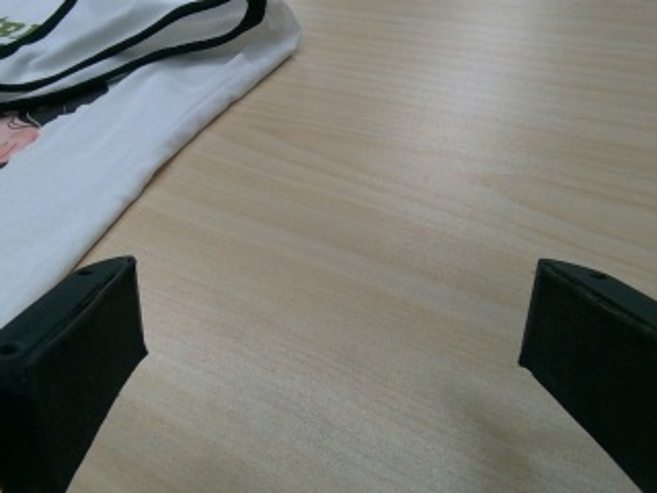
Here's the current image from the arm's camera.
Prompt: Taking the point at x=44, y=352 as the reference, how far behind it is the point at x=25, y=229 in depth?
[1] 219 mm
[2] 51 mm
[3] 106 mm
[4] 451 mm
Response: 3

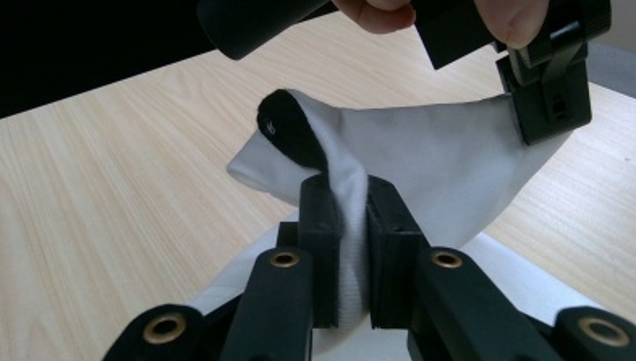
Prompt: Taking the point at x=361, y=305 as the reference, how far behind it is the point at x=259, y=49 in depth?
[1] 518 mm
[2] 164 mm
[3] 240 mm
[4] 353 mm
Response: 4

